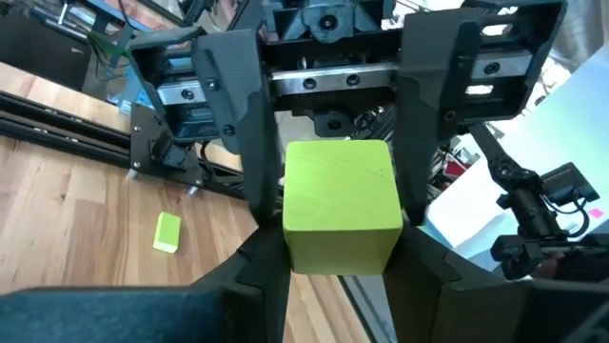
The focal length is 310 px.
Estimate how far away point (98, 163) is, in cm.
47.5
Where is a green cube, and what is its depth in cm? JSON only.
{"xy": [342, 206], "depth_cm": 8.3}
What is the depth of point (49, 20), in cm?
167.8
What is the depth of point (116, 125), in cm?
56.7
